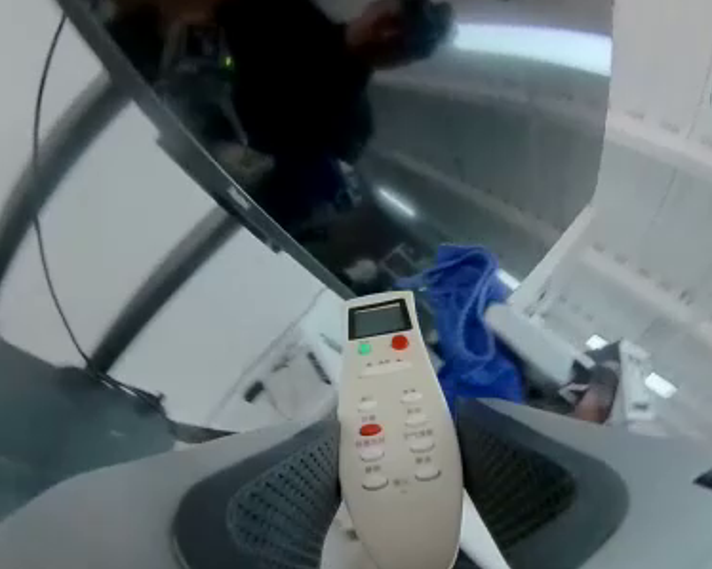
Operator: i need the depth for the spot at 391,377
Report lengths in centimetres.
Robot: 12.0
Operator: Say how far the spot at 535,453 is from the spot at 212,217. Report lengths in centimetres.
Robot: 37.8
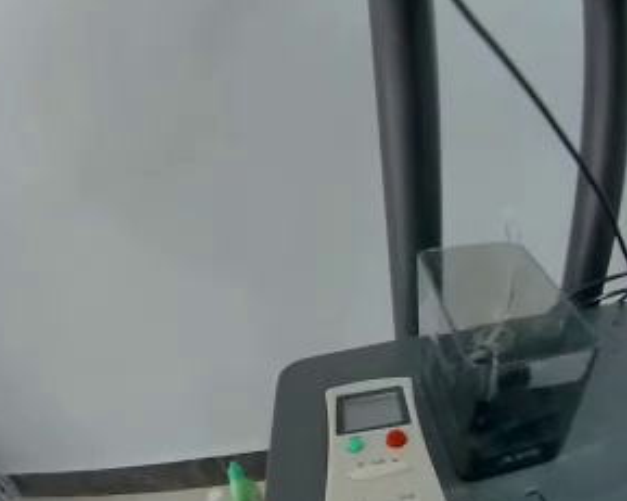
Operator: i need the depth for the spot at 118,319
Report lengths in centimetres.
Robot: 71.7
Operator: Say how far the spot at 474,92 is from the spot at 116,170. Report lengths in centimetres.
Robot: 68.5
